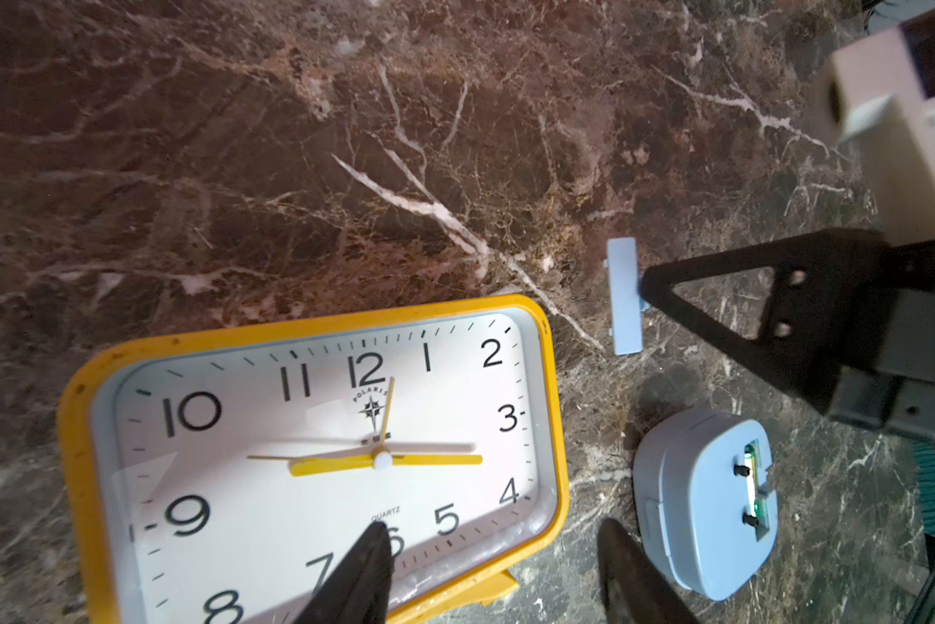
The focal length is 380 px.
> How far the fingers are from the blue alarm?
0.167 m
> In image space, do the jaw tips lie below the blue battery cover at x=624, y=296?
Yes
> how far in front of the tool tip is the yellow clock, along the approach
0.030 m
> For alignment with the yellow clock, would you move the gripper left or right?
Left
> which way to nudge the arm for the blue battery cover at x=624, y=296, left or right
Right
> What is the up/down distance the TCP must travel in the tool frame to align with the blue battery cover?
0.013 m up
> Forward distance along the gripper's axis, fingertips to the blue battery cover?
0.119 m
